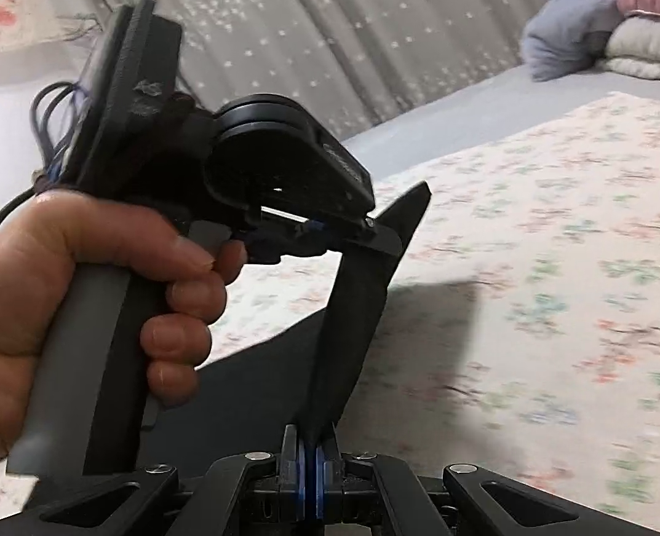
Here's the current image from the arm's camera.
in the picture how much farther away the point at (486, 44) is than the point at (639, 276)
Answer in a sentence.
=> It's 1867 mm deeper.
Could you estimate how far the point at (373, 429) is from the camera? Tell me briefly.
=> About 253 mm.
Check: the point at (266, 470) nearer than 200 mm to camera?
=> yes
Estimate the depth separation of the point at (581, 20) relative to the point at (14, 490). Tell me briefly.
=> Around 324 mm deeper.
